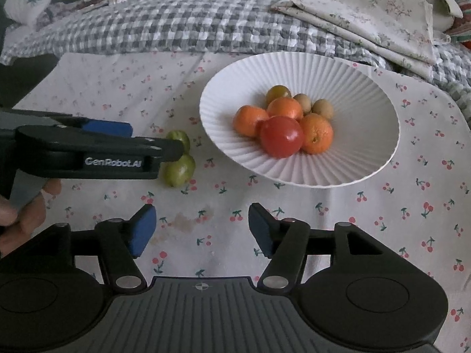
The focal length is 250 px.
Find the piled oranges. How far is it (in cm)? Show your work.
Pixel: (283, 109)
Opposite edges: (267, 106), (303, 109)
Size in the image = √((303 − 267)² + (109 − 106)²) = 36 px
Real size ≈ 3.6 cm
Depth = focal length × real size ÷ size in the image = 250 × 3.6 ÷ 36 = 25.0 cm
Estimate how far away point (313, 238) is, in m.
0.08
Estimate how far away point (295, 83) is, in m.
0.30
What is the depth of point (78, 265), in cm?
18.8
